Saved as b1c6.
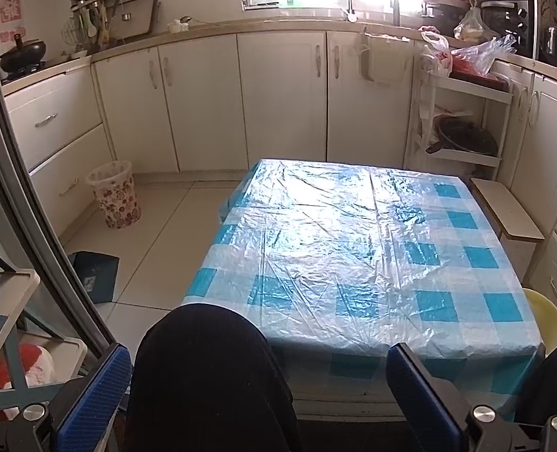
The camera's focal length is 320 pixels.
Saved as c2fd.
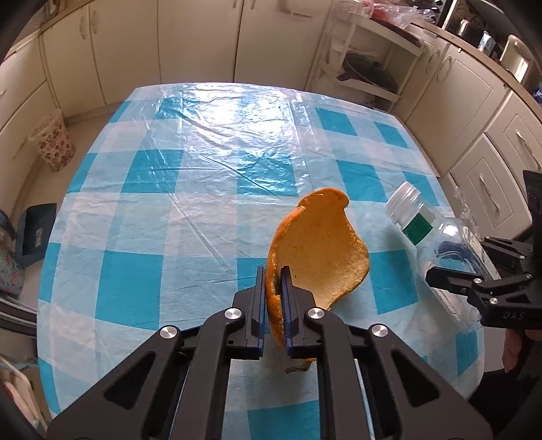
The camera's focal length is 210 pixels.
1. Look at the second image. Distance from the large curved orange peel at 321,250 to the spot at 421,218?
~0.10 meters
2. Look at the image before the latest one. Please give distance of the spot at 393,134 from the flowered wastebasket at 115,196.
~1.21 meters
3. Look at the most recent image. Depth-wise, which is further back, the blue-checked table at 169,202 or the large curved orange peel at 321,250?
the blue-checked table
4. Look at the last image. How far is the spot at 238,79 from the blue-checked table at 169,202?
~0.93 meters
